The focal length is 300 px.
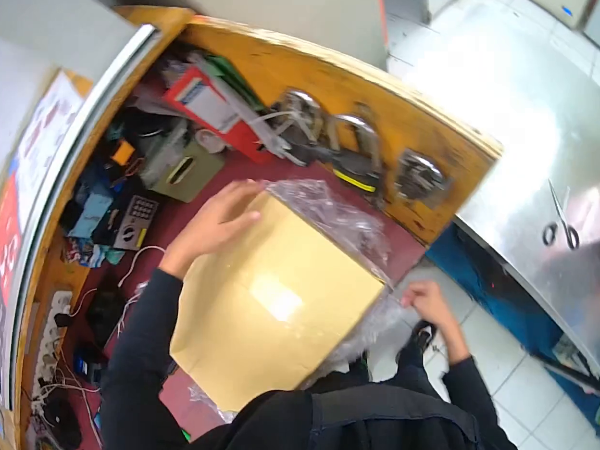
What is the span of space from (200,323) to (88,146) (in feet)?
1.108

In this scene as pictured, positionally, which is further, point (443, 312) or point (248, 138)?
point (248, 138)

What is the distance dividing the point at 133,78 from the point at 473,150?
39.2 centimetres

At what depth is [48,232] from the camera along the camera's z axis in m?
0.322

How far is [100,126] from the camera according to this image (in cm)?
31.1

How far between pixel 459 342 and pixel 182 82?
2.059 feet

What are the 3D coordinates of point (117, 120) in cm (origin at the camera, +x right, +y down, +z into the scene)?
(-44.5, -26.8, 59.5)

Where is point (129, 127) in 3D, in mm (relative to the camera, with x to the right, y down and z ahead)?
(-410, -247, 603)

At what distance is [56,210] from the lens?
0.319m

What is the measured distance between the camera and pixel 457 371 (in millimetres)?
405

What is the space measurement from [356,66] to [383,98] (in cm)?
3.5

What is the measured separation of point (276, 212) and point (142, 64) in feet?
0.991

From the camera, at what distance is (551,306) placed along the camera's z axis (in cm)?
41.1

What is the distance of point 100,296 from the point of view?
0.840 meters

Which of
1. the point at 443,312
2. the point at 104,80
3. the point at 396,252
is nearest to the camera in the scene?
the point at 104,80

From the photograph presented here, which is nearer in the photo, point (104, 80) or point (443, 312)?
point (104, 80)

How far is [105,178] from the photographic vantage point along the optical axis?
0.601 m

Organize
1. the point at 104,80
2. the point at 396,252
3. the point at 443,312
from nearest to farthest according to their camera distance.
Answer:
1. the point at 104,80
2. the point at 443,312
3. the point at 396,252

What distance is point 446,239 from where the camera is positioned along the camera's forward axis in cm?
111.0

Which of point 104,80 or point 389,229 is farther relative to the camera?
point 389,229

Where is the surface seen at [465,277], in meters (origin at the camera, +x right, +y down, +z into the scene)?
(0.687, 0.202, 1.075)

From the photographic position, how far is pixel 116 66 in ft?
0.969

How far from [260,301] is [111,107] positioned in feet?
1.175
